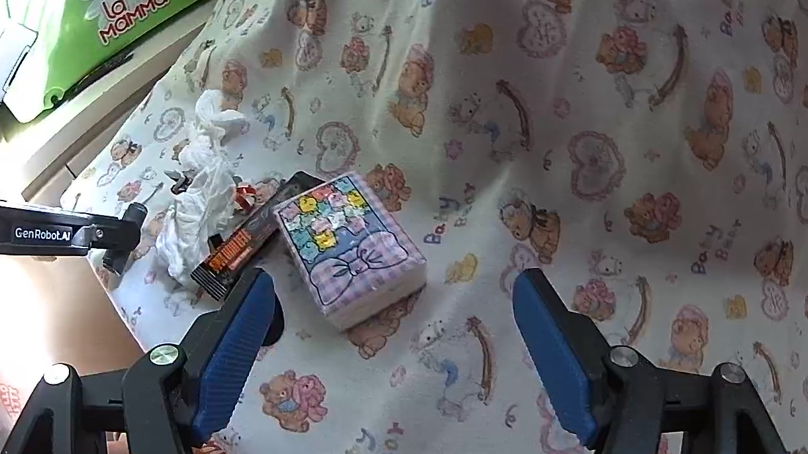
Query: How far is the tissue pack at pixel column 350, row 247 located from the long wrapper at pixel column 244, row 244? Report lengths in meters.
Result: 0.070
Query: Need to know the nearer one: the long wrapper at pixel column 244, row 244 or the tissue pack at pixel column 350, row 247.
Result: tissue pack
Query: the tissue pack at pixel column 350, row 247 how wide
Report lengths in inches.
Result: 2.0
